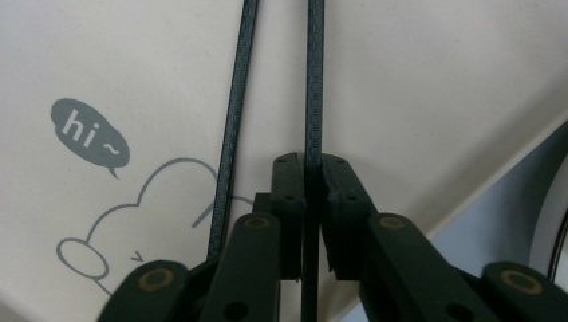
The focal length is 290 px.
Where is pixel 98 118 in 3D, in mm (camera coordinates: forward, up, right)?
(105, 15, -67)

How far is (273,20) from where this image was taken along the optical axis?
0.10 m

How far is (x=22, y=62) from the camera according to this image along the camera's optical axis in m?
0.10

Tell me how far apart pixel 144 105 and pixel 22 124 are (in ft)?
0.15

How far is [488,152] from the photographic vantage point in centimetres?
10.3

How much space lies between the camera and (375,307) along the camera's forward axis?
6.5cm

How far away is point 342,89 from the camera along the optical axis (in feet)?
0.33

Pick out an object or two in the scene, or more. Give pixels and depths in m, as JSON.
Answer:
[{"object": "tray", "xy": [414, 101], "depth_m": 0.102}]

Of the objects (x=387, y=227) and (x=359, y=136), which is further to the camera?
(x=359, y=136)

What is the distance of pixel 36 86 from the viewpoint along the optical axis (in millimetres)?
103

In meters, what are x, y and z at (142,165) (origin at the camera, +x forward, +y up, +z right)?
(0.108, -0.002, -0.053)

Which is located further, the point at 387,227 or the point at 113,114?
the point at 113,114

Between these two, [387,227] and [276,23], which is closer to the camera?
[387,227]

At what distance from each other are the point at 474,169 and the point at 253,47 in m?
0.09

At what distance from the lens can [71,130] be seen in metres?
0.11

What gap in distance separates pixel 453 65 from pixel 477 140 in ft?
0.09

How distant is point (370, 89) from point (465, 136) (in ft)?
0.13

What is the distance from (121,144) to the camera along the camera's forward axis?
0.350 ft
